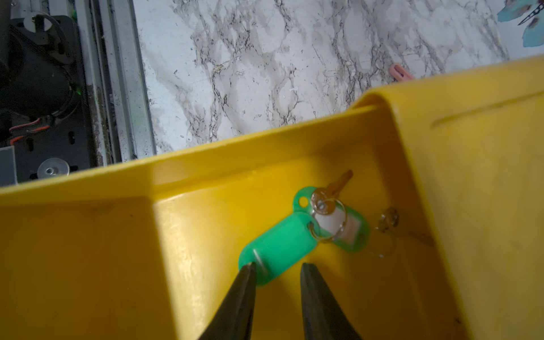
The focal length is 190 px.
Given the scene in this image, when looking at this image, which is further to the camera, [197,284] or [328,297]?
[197,284]

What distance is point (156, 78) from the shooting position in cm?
26.3

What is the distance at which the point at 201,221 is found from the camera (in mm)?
116

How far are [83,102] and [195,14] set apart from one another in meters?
0.191

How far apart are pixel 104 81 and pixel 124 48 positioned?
0.182 feet

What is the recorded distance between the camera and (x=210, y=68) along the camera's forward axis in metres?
0.278

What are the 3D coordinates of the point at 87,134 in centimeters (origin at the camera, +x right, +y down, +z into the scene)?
(-22.5, -3.8, 22.9)

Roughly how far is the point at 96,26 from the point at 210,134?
0.742 ft

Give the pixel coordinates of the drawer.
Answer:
(205, 176)

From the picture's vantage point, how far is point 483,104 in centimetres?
8.1

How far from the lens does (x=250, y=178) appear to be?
125mm

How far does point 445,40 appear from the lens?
1.226 feet

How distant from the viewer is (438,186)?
0.242ft

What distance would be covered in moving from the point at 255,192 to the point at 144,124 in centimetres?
23.5

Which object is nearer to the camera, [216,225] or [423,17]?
[216,225]

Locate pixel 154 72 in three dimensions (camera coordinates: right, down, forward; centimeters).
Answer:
(-16.5, -12.4, 26.4)

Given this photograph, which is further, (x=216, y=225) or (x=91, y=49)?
(x=91, y=49)

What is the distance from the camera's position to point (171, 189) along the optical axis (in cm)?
11.4
